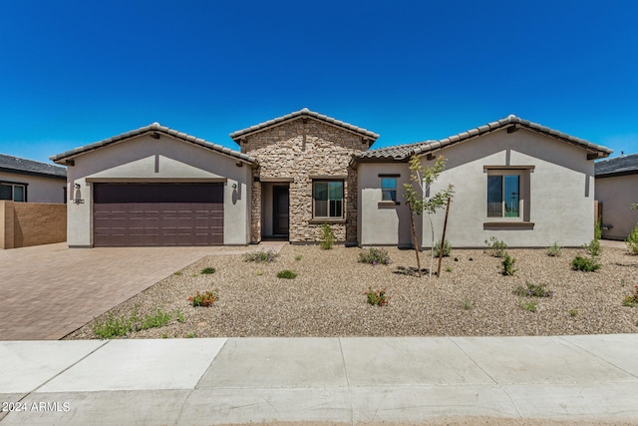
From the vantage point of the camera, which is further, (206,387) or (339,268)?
(339,268)

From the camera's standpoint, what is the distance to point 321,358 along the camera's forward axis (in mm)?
3607

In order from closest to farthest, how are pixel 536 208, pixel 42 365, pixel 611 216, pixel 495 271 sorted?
pixel 42 365 → pixel 495 271 → pixel 536 208 → pixel 611 216

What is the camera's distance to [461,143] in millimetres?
10781

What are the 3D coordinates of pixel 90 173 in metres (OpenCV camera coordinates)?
(-9.95, -1.73, 12.26)

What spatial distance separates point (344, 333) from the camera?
14.4 ft

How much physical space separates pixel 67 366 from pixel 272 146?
11.5m

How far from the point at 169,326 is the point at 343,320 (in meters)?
2.88

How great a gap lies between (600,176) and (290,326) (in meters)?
18.9

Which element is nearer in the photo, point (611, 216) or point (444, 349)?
point (444, 349)

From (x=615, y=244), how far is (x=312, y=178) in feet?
45.2

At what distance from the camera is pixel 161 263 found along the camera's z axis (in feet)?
30.2

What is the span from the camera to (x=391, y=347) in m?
3.88

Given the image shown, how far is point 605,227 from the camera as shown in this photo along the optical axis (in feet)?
48.0

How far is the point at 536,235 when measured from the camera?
10945mm

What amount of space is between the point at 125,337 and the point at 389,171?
10161 millimetres

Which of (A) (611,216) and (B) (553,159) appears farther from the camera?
(A) (611,216)

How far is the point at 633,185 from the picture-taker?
541 inches

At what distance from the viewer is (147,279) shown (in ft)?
24.0

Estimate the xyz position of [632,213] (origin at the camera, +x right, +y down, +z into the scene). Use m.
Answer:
(15.19, 0.00, 13.65)

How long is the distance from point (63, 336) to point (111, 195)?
10056mm

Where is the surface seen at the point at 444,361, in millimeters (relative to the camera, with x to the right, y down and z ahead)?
(1565, 1859, 3525)

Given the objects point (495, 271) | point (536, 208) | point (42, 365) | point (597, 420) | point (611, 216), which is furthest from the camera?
point (611, 216)
